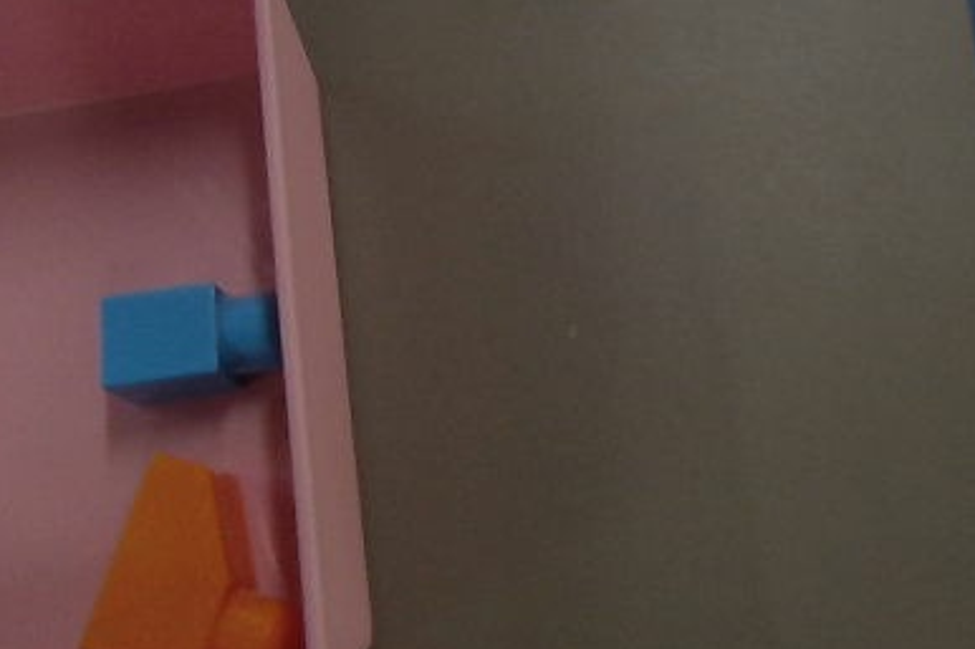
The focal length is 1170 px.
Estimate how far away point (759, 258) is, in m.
0.424
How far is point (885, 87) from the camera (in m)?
0.443
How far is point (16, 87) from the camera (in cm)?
42.3
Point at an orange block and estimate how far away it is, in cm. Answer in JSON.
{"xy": [178, 612], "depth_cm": 35.5}
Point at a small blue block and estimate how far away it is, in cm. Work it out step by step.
Location: (195, 339)
Edge pixels: (180, 286), (196, 394)
Apparent span = √((196 − 180)² + (394 − 286)²) = 109 px
Real span ≈ 3.6 cm
Depth = focal length × real span ÷ apparent span = 1170 × 3.6 ÷ 109 = 38.6 cm
